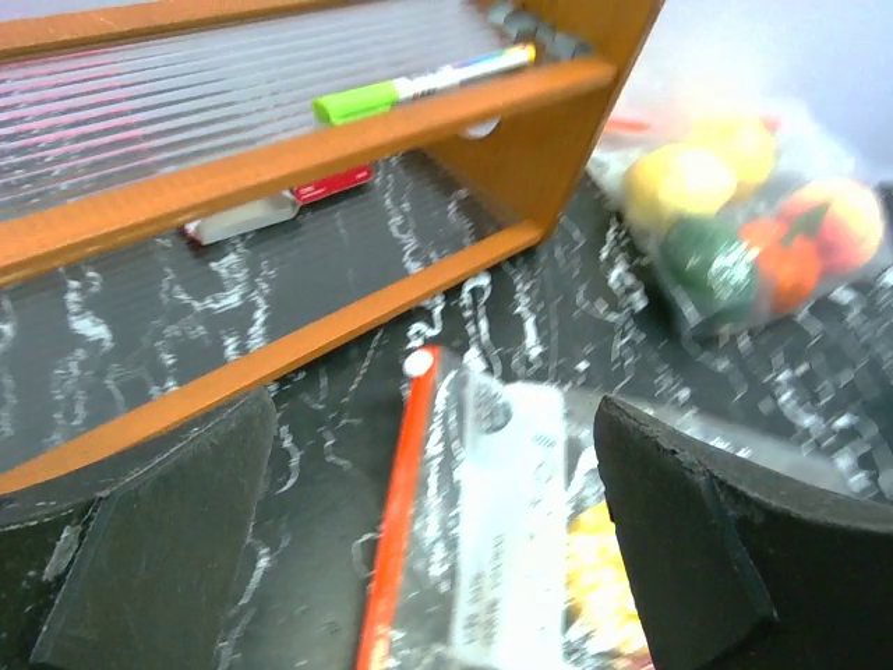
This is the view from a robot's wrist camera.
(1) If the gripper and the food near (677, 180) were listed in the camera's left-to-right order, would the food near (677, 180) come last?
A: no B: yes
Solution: B
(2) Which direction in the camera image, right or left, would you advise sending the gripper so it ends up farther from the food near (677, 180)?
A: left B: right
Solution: A
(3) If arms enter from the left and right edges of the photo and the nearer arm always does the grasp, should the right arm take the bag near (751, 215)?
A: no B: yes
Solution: B
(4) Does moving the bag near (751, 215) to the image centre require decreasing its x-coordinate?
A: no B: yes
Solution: B
